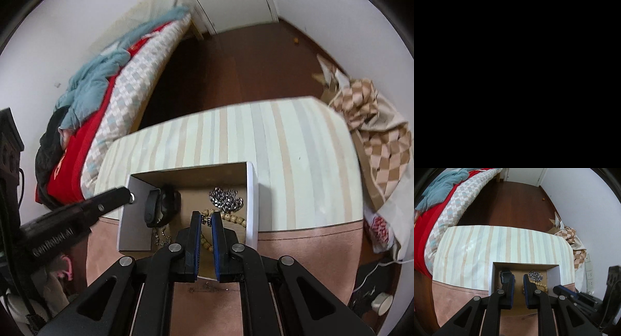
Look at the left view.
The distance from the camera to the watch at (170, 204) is 227 millimeters.
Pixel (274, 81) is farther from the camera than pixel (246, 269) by 741 millimeters.
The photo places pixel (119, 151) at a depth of 381 millimeters.
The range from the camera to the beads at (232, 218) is 200 millimeters.
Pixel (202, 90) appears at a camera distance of 1011 millimeters.
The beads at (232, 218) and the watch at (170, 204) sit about 93 millimeters from each other.
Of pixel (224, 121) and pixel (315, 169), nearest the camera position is pixel (315, 169).
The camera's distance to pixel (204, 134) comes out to 277 millimeters.
